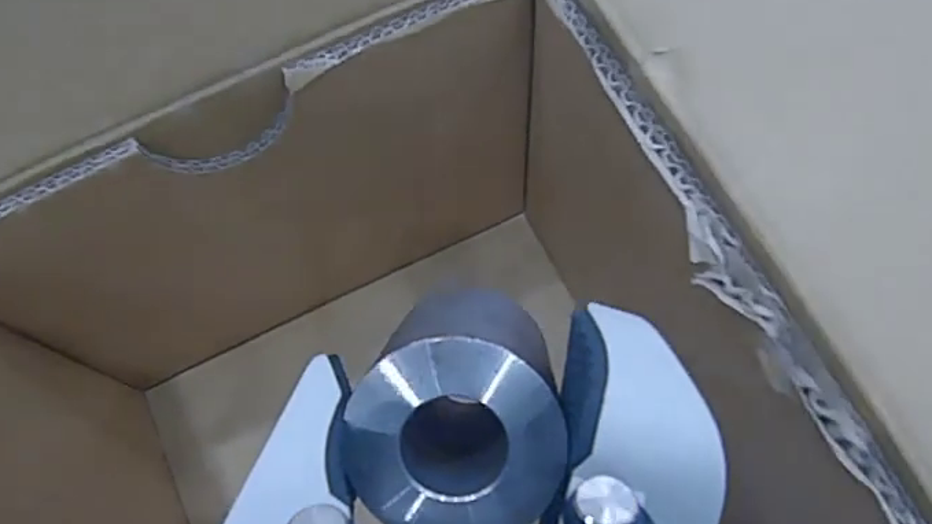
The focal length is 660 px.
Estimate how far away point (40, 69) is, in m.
0.177
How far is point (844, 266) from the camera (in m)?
0.169
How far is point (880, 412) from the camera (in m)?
0.160
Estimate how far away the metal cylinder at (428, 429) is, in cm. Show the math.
True span ≈ 3.7 cm
Endpoints: (337, 454), (558, 395)
Apparent span = √((558 − 337)² + (454 − 395)²) = 229 px
Distance = focal length × true span ÷ apparent span = 660 × 3.7 ÷ 229 = 10.7 cm
